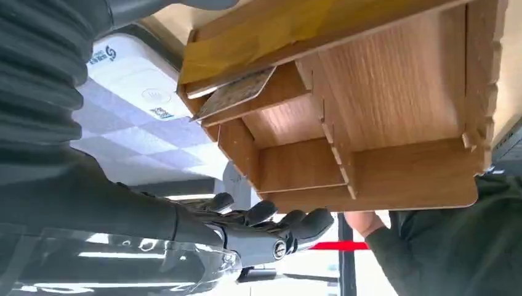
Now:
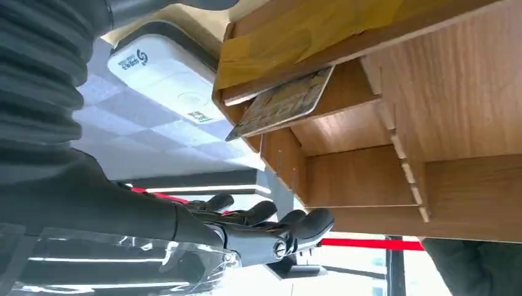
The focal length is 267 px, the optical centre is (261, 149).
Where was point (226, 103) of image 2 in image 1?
[188, 96]
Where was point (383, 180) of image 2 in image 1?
[320, 166]
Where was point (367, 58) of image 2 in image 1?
[299, 61]
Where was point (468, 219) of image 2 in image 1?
[383, 195]
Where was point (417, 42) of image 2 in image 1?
[339, 52]
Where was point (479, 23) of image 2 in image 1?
[379, 42]
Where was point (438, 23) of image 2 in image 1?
[343, 38]
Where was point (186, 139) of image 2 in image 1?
[142, 148]
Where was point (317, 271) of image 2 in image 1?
[274, 274]
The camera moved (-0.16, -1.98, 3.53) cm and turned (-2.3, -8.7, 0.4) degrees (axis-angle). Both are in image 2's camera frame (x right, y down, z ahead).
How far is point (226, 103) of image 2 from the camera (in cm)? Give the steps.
In image 1: (188, 96)
Lens distortion: small
With the camera's turn undone = (188, 96) rotated by (2.3, 8.7, -0.4) degrees = (229, 87)
Parallax in y = 87 - 103 = -16 px
Pixels from centre = 87 - 149 = -62 px
Depth = (focal length · move down - pixels from centre · move ahead) / parallax = (267 · (-1.98) - (-62) · 3.53) / (-16) = (-528.66 - (-218.86)) / (-16) = -309.8 / (-16) = 19.4 cm
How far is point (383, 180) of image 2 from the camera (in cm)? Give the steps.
In image 1: (320, 166)
Lens distortion: small
With the camera's turn undone = (320, 166) rotated by (2.3, 8.7, -0.4) degrees = (364, 155)
Parallax in y = 155 - 180 = -25 px
Pixels from centre = 155 - 149 = 6 px
Depth = (focal length · move down - pixels from centre · move ahead) / parallax = (267 · (-1.98) - 6 · 3.53) / (-25) = (-528.66 - 21.18) / (-25) = -549.84 / (-25) = 22.0 cm
